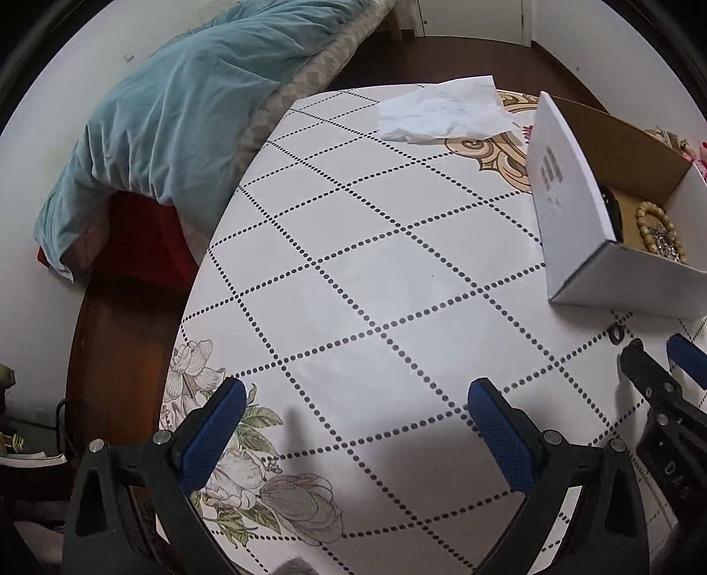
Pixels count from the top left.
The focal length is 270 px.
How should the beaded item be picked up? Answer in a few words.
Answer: Gently, by the beads
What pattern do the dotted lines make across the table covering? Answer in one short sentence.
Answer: The dark dotted lines cross to form a diamond-shaped grid.
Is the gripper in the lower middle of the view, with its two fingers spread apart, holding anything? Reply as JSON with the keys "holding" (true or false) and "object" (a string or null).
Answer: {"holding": false, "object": null}
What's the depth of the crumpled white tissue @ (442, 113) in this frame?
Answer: About 19.7 cm.
